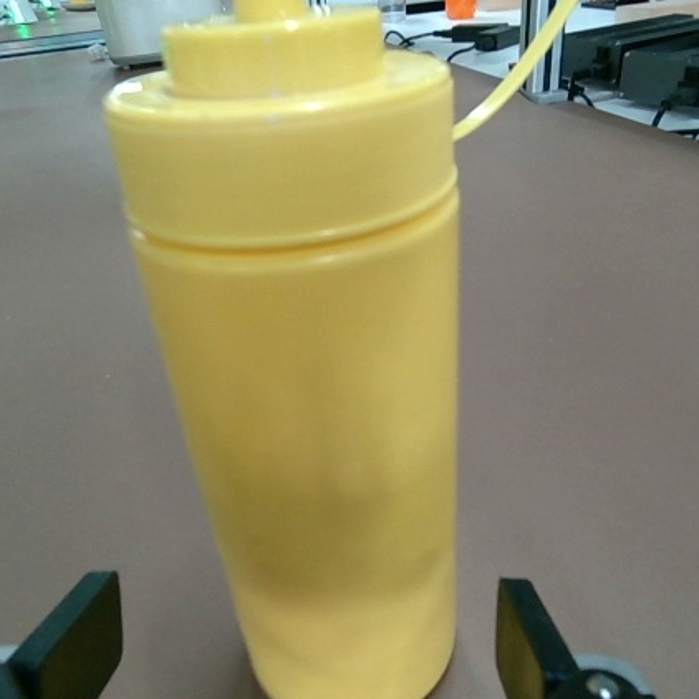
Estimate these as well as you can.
gap fingertips the yellow plastic squeeze bottle at (284, 153): 11.6 cm.
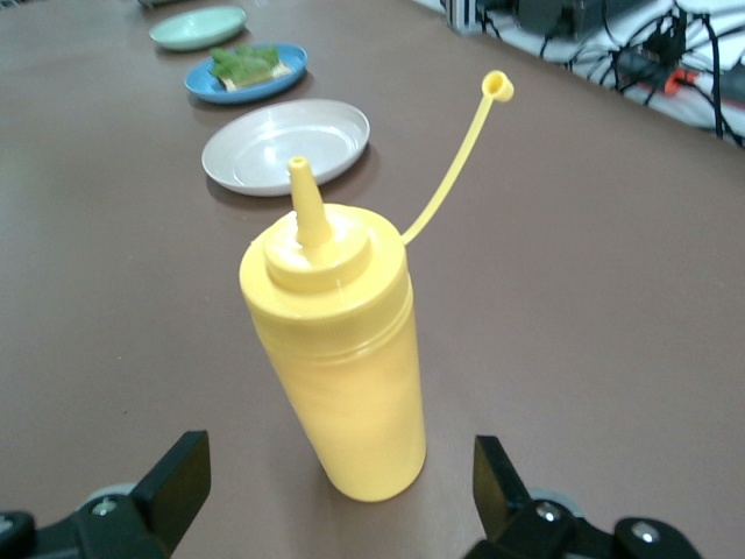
gap fingertips the yellow plastic squeeze bottle at (327, 290): 6.1 cm.
